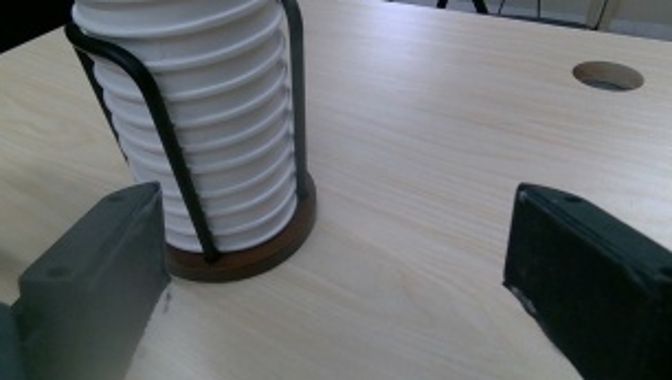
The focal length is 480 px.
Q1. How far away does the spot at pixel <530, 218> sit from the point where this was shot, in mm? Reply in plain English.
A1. Depth: 95 millimeters.

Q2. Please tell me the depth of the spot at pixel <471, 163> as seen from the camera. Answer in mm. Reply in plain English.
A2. About 316 millimeters.

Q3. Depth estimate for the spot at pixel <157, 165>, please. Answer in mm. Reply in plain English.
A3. I'd estimate 215 millimeters.

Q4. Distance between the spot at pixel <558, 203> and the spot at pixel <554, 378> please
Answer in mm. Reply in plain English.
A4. About 147 millimeters, straight-line.

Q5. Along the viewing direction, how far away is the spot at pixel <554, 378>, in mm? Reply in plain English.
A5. About 207 millimeters from the camera.

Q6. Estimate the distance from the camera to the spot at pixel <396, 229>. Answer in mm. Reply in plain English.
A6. The depth is 274 millimeters.

